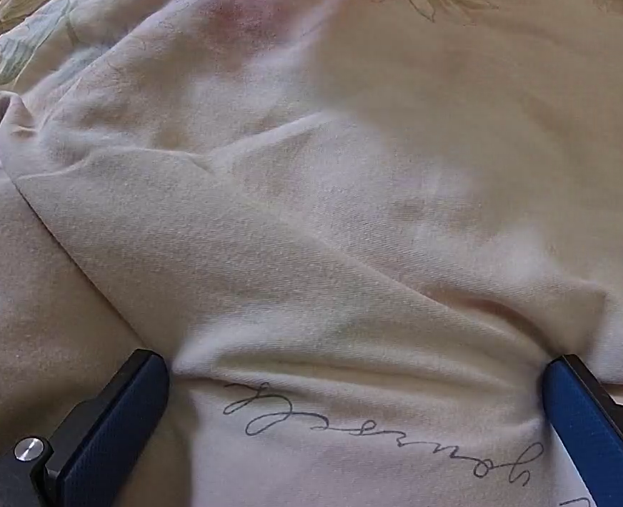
> Along the viewing direction, how far away is the surface at 384,76 (millimeters)? Answer in JSON.
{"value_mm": 135}
> the camera and the surface at 451,340 more than 200 millimetres apart? Answer in JSON.
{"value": false}
> Give me the depth of the surface at 563,467. [millimeters] Answer in JSON.
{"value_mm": 74}
> Which of the surface at 453,1 and the surface at 414,327 is the camera farther from? Answer in JSON.
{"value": "surface at 453,1"}
